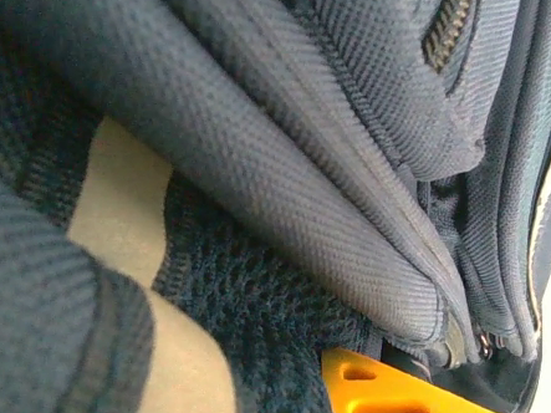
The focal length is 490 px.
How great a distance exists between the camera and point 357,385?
0.07m

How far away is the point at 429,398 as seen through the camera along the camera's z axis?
2.77 inches

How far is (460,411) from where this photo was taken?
0.218ft

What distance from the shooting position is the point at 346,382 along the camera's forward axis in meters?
0.08
